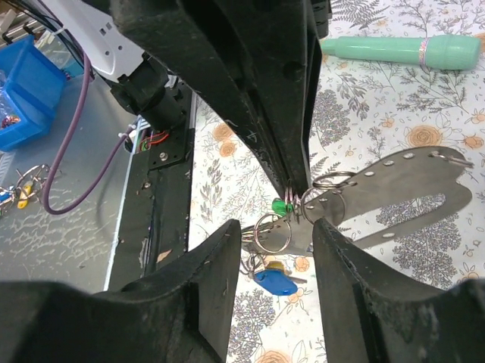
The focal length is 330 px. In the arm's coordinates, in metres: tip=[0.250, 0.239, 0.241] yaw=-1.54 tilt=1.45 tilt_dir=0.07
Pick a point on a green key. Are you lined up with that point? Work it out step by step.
Green key: at (282, 206)
Spot straight below the gripper: (351, 319)
Gap right in the picture ~ -0.003 m
Gap up in the picture ~ 0.021 m
Picture right, in the arm's axes = (cos(yaw), sin(yaw)) = (cos(-1.54), sin(-1.54)) = (0.031, -1.000)
Picture up, in the arm's axes = (-sin(yaw), cos(yaw)) = (1.000, 0.031)
Move = gap right * picture right + gap up * picture up = -0.003 * (0.031, -1.000) + 0.021 * (1.000, 0.031) = (0.021, 0.004) m
Goal = tip + move = (0.250, 0.239) + (0.021, 0.004) = (0.271, 0.243) m
Length of the move = sqrt(0.021**2 + 0.004**2) = 0.021 m
Lined up (within 0.02 m)? 0.021 >= 0.02, so no
